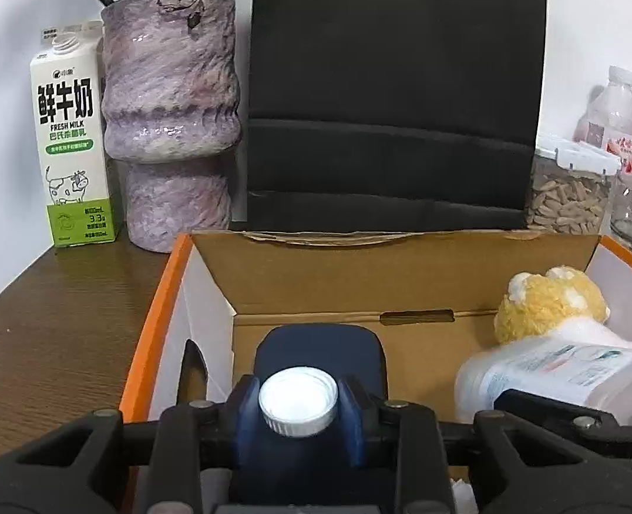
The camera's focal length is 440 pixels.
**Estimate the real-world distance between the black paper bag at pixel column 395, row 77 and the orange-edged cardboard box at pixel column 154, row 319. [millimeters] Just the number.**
279

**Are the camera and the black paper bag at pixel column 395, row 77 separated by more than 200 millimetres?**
Yes.

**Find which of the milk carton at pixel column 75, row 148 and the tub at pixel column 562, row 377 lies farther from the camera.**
milk carton

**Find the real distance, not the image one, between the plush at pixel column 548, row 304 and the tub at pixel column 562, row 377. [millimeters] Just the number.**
114

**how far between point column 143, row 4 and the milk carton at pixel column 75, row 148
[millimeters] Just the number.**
164

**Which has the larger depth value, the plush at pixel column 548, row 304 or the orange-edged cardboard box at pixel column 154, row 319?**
plush

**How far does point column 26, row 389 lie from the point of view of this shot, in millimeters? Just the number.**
232

